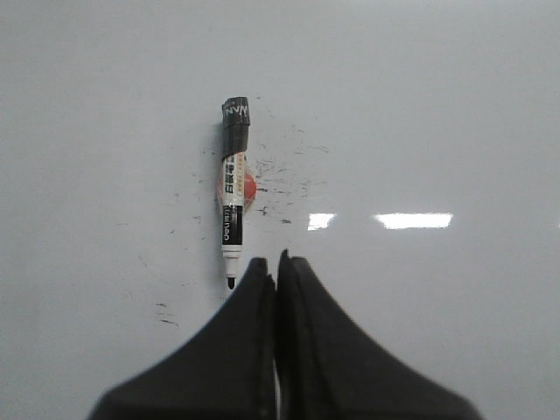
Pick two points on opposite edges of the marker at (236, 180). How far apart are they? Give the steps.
True size: about 13.1 cm
Edges: (236, 98), (236, 276)
Apparent size = 276 - 98 = 178 px
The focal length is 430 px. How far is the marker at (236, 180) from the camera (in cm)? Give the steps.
Depth = focal length * true size / apparent size = 430 * 13.1 / 178 = 31.6 cm
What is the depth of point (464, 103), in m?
0.347
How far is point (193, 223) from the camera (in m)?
0.333
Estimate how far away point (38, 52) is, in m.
0.348
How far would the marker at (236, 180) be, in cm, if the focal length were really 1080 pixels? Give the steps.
Depth = focal length * true size / apparent size = 1080 * 13.1 / 178 = 79.5 cm
